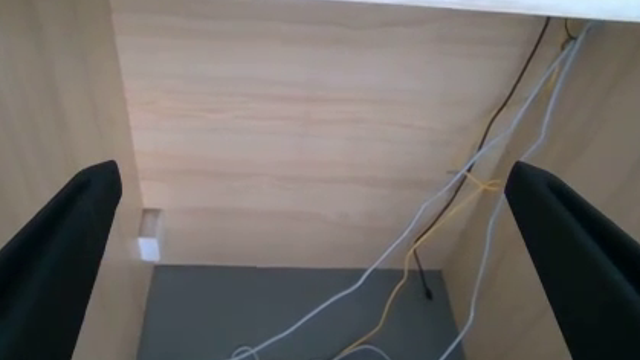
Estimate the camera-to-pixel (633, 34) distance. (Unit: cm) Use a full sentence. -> The range from the camera to pixel (633, 34) is 77.6 centimeters.
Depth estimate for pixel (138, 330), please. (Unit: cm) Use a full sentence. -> From where the picture was taken, pixel (138, 330) is about 109.9 centimeters away.
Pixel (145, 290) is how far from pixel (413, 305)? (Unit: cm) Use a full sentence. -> Measured point to point, pixel (413, 305) and pixel (145, 290) are 63.4 centimeters apart.
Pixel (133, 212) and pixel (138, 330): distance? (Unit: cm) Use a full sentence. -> The distance of pixel (133, 212) from pixel (138, 330) is about 28.0 centimeters.
